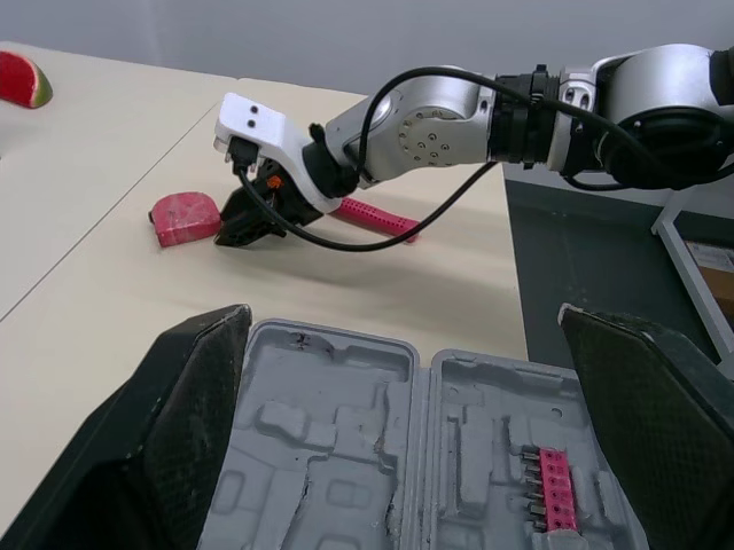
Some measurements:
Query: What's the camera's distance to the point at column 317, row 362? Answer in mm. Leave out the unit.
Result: 316
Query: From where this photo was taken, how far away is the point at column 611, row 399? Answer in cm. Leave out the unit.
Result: 8.2
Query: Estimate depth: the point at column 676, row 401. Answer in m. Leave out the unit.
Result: 0.065
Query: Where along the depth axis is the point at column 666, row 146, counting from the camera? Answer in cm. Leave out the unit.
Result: 24.5
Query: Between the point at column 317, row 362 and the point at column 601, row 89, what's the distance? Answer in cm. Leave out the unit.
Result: 25.2
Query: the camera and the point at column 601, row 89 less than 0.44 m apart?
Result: Yes
